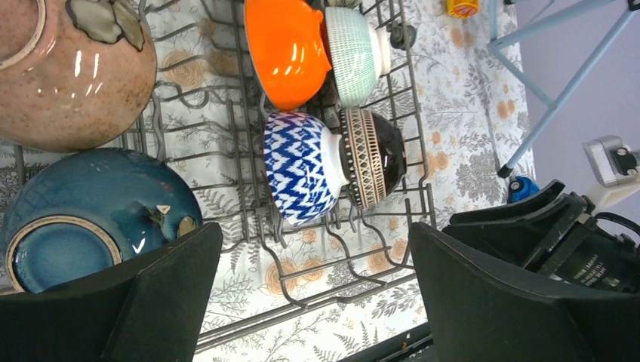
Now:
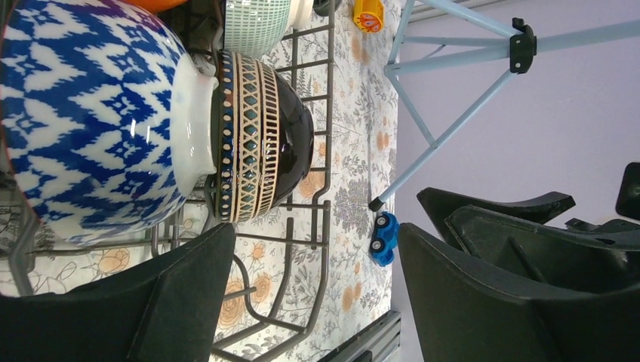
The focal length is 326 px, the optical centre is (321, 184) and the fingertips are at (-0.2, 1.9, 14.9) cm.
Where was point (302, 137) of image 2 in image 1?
[397, 148]
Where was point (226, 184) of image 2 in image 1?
[356, 187]
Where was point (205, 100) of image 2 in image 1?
[336, 150]
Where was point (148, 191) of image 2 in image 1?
[319, 199]
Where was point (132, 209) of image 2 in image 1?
[314, 208]
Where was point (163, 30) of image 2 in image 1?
[311, 124]
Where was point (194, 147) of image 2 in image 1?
[335, 174]
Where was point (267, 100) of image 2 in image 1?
[369, 137]
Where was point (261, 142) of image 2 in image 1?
[370, 161]
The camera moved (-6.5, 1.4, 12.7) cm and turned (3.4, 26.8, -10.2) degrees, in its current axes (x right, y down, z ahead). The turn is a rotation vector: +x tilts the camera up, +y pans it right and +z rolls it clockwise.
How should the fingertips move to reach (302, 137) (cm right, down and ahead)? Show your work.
Match in image 1: (397, 148)
Lens distortion: small
Without the rotation = (397, 148) rotated by (-3.4, -26.8, 10.2) degrees = (246, 168)
Shift in x = 246 - 302 = -56 px
Pixels from centre = 246 - 321 = -75 px
Depth = (focal length × move right - pixels from centre × move ahead) / shift = (326 × (-6.5) - (-75) × 12.7) / (-56) = (-2119 - (-952.5)) / (-56) = -1166.5 / (-56) = 20.8 cm
Right of the camera = (x - centre x) × depth / focal length = (302 - 321) × 20.8 / 326 = -1.2 cm
Down from the camera = (y - centre y) × depth / focal length = (137 - 184) × 20.8 / 326 = -3.0 cm
Offset = (right, down, depth) - fingertips = (-1.2, -3.0, 20.8) - (-0.2, 1.9, 14.9) = (-1.0, -4.9, 5.9) cm
Would closing now pinch that exact spot? no
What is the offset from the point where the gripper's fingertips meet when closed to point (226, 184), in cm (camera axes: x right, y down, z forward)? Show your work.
Match in image 1: (356, 187)
Lens distortion: small
Without the rotation = (356, 187) rotated by (-3.4, -26.8, 10.2) degrees = (196, 200)
Shift in x = 196 - 226 = -30 px
Pixels from centre = 196 - 321 = -125 px
Depth = (focal length × move right - pixels from centre × move ahead) / shift = (326 × (-6.5) - (-125) × 12.7) / (-30) = (-2119 - (-1587.5)) / (-30) = -531.5 / (-30) = 17.7 cm
Right of the camera = (x - centre x) × depth / focal length = (226 - 321) × 17.7 / 326 = -5.2 cm
Down from the camera = (y - centre y) × depth / focal length = (184 - 184) × 17.7 / 326 = 0.0 cm
Offset = (right, down, depth) - fingertips = (-5.2, 0.0, 17.7) - (-0.2, 1.9, 14.9) = (-5.0, -1.9, 2.8) cm
Would closing now pinch that exact spot? no
